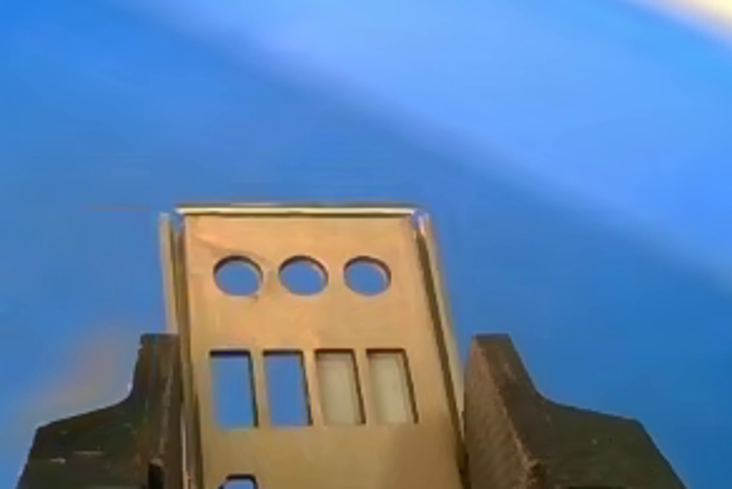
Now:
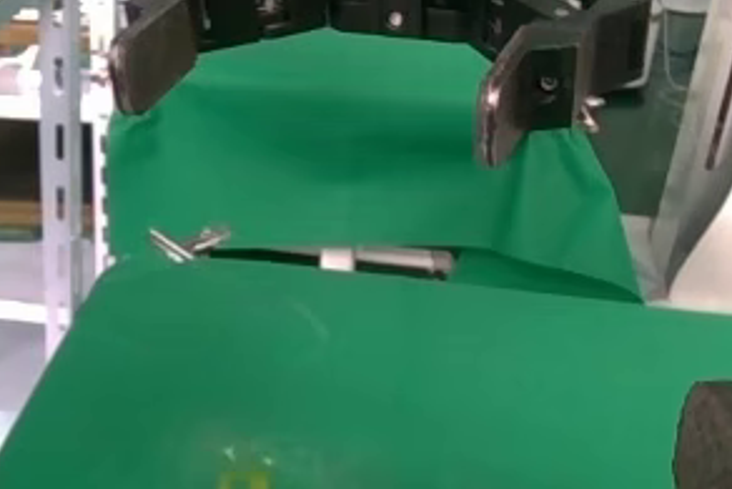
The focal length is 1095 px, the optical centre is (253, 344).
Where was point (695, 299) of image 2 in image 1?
out of view
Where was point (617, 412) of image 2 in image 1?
out of view
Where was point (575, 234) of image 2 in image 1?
out of view
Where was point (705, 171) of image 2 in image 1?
out of view
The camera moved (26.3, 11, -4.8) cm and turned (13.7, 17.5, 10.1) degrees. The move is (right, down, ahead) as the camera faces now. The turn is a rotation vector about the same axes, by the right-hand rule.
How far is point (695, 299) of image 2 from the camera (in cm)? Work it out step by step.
In image 1: out of view, so can't triangulate
Estimated depth ~ 198.6 cm
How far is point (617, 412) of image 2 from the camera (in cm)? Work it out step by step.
In image 1: out of view, so can't triangulate
Estimated depth ~ 77.1 cm
